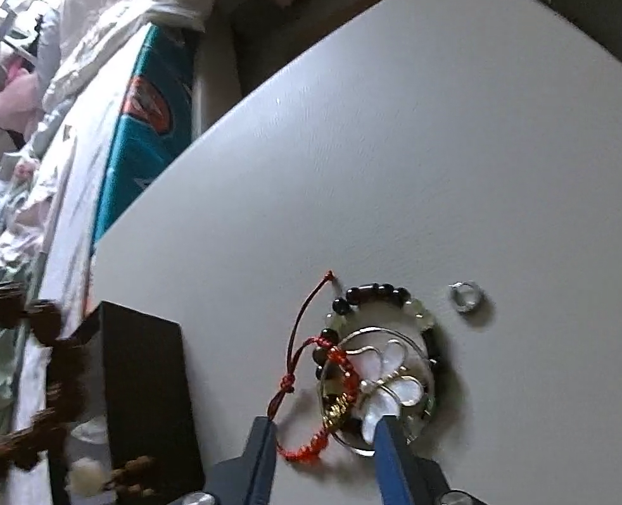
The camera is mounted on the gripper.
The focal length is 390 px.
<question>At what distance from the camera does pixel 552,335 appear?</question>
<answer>114mm</answer>
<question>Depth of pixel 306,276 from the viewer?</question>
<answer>191mm</answer>
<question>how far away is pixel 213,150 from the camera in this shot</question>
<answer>296mm</answer>
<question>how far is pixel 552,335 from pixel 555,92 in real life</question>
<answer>112mm</answer>
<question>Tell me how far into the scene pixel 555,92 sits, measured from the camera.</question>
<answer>144mm</answer>
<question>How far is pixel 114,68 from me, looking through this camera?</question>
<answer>804mm</answer>
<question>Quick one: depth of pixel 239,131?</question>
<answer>283mm</answer>
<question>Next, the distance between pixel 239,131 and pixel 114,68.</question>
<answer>775mm</answer>
